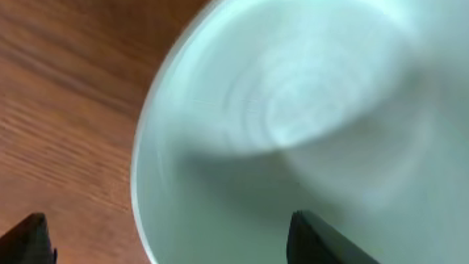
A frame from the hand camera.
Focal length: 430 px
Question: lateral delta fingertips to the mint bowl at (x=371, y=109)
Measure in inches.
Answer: Right by 2.8 inches.

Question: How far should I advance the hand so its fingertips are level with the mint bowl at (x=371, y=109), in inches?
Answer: 2.5 inches.

